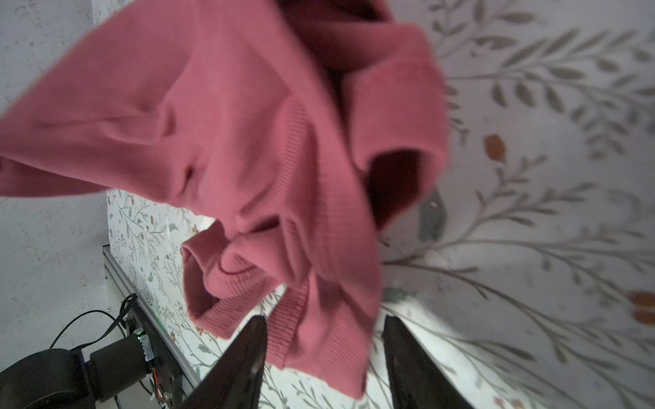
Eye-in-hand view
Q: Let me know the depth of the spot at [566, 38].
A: about 7.2 cm
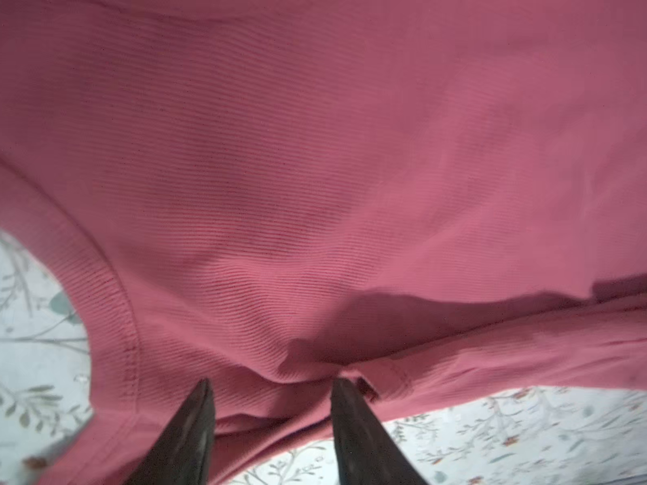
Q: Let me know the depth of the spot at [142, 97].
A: about 7.9 cm
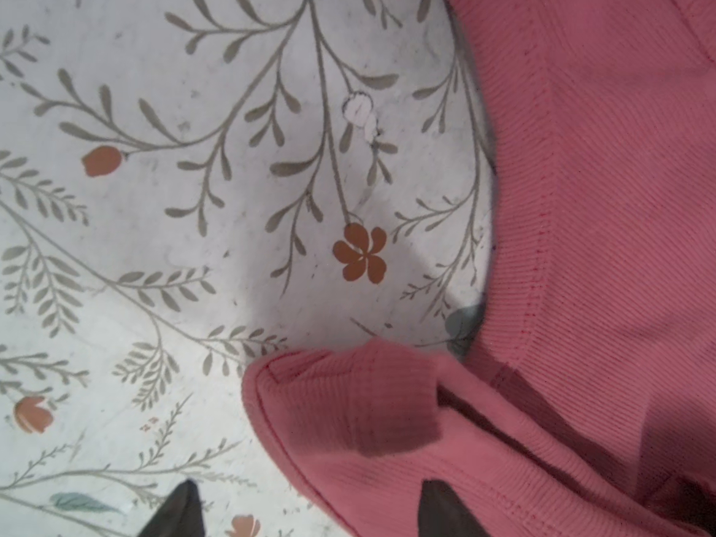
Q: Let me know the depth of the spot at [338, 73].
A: about 11.7 cm
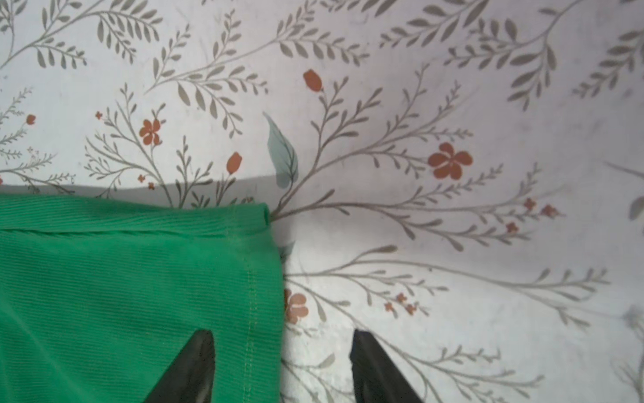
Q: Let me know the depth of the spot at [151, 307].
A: about 14.6 cm
